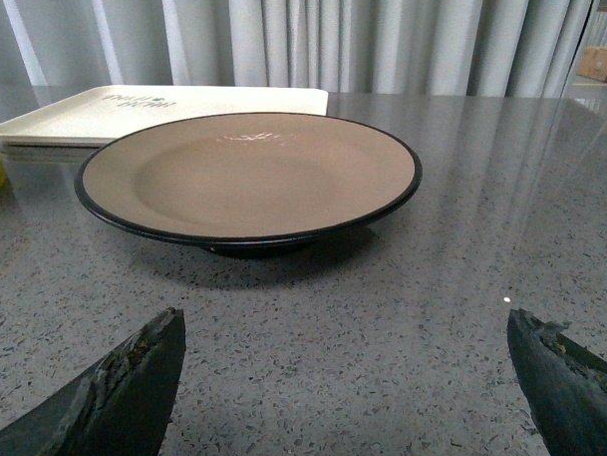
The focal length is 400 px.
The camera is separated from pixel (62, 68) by 728 mm.
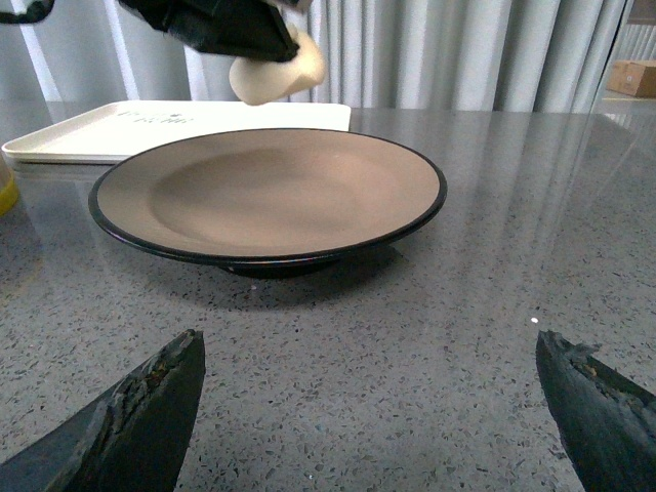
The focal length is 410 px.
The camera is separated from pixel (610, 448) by 76 mm.
